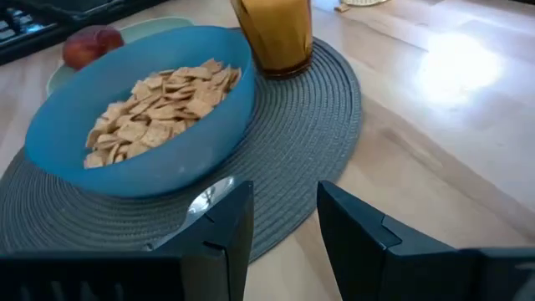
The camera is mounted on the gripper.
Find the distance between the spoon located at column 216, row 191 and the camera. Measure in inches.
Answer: 7.9
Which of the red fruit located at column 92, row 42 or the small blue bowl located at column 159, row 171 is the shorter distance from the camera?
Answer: small blue bowl
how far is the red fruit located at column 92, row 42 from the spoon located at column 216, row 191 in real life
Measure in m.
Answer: 0.290
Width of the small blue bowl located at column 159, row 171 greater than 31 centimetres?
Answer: No
